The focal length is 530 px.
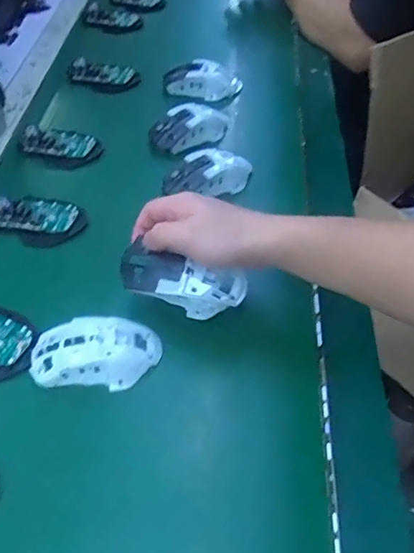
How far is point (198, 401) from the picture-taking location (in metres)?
0.468

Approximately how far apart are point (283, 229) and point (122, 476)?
23.6cm

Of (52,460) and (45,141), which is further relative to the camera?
(45,141)

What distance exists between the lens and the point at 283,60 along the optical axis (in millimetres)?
896

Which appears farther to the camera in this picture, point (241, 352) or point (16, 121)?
point (16, 121)

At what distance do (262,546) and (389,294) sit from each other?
218 millimetres

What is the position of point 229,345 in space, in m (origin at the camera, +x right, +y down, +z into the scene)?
(0.021, 0.066, 0.502)

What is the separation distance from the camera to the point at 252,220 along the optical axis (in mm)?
441

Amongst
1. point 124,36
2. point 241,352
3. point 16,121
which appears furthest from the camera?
point 124,36

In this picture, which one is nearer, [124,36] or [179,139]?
[179,139]

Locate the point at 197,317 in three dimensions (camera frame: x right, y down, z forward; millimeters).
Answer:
(-9, 38, 492)

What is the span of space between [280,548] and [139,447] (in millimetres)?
132

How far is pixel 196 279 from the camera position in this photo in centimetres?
47.7

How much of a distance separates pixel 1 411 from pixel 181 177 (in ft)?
1.090

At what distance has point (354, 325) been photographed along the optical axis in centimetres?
50.0

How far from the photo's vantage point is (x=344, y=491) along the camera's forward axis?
0.408 metres

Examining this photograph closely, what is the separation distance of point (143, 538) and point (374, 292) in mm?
263

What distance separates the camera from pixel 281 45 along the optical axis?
3.043 ft

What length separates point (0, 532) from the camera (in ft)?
1.255

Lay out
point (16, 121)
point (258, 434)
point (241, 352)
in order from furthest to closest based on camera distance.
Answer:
point (16, 121) > point (241, 352) > point (258, 434)

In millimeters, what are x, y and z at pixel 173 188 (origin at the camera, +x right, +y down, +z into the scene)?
(-40, -105, 632)

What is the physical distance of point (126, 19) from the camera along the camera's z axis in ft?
3.165

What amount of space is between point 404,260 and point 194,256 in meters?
0.170
